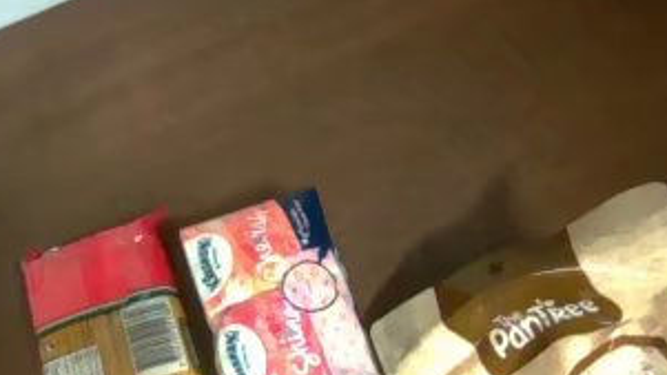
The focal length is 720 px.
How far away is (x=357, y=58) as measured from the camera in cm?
48.4

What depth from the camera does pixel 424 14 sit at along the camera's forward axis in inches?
19.55

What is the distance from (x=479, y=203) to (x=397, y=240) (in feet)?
0.17

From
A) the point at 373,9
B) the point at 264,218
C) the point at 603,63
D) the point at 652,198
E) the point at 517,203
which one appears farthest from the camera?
the point at 373,9

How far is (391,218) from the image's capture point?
0.42 metres

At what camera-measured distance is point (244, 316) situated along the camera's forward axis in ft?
1.10

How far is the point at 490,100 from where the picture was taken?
456mm

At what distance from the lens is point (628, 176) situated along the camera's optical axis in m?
0.42

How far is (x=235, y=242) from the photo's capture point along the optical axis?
0.35 m

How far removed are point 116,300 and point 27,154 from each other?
0.511ft

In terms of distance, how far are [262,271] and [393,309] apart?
0.238 feet

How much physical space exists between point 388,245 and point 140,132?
183 millimetres

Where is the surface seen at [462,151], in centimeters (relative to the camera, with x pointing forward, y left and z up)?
(44.0, -7.6, 2.0)

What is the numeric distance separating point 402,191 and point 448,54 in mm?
105

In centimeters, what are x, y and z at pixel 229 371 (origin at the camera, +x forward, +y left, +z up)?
(32.5, 4.8, -8.5)

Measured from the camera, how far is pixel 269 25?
507 millimetres

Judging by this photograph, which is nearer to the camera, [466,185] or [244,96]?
[466,185]

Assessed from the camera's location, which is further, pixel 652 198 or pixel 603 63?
pixel 603 63

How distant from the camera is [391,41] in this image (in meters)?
0.49

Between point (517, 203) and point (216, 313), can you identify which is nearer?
point (216, 313)

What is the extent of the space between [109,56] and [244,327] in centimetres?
26.5

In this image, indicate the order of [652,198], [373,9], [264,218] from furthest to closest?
1. [373,9]
2. [264,218]
3. [652,198]

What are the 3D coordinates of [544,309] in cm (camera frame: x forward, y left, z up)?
(33.0, -9.6, -5.6)
